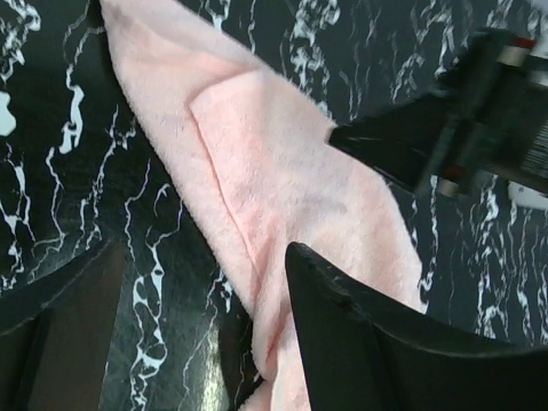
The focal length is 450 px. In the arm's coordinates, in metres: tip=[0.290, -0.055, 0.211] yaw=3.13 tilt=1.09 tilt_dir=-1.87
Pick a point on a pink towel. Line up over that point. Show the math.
Pink towel: at (237, 136)
Where the gripper would land: (70, 258)
Error right in the image: about 0.133 m
Error up in the image: about 0.107 m
Image right, in the arm's axes = (cos(yaw), sin(yaw)) = (cos(3.13), sin(3.13)) = (-1.000, 0.012)
Image up, in the arm's axes = (-sin(yaw), cos(yaw)) = (-0.012, -1.000)
Move = error right * image right + error up * image up = 0.133 * (-1.000, 0.012) + 0.107 * (-0.012, -1.000) = (-0.134, -0.105) m
New position = tip + move = (0.290, -0.055) + (-0.134, -0.105) = (0.156, -0.160) m
Distance to move = sqrt((-0.134)^2 + (-0.105)^2) = 0.170 m
Lined up before moving (within 0.02 m)? 0.170 >= 0.02, so no
